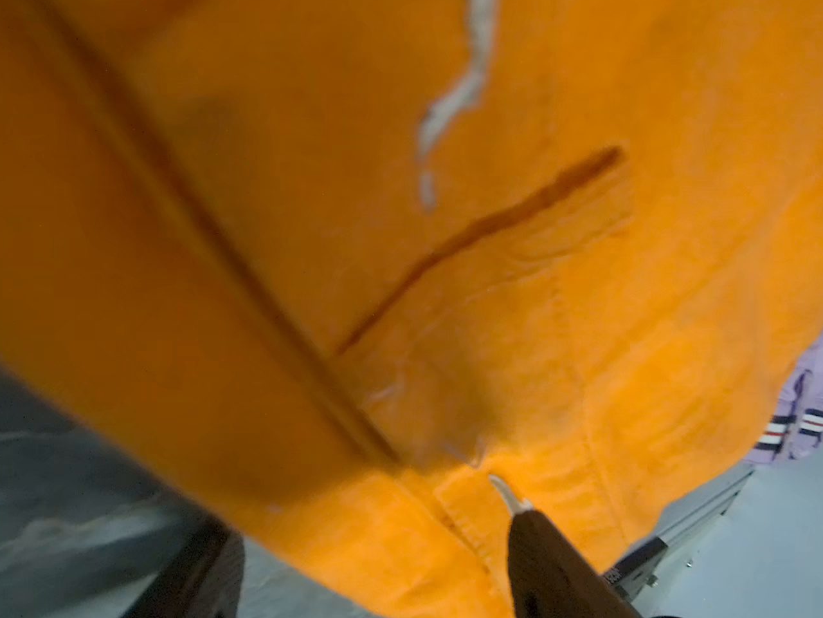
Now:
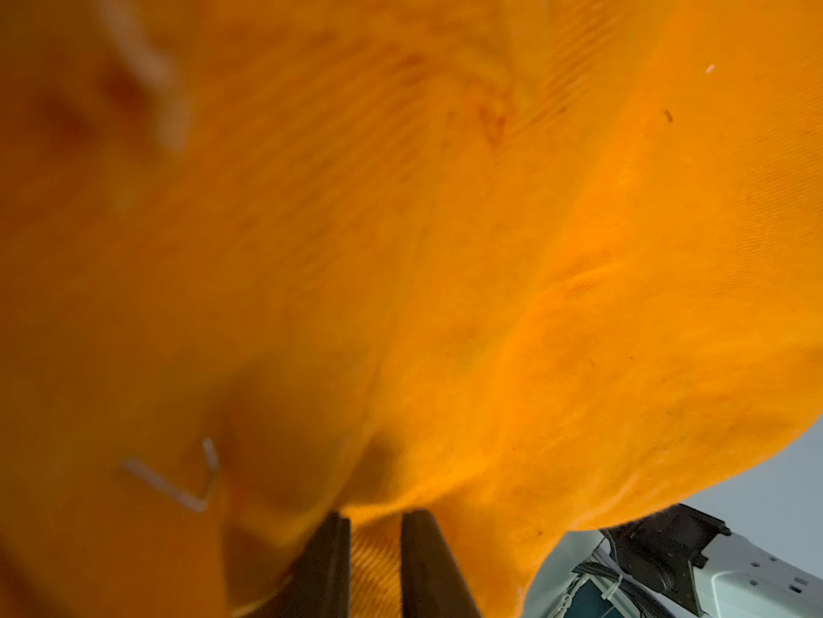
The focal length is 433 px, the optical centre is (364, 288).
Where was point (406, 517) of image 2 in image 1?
moved
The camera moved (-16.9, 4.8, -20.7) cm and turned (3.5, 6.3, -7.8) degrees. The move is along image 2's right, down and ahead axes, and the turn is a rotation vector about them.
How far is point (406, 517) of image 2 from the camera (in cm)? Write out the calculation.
Same point in image 1: it moved, so can't triangulate
Estimated depth ≈ 8.9 cm
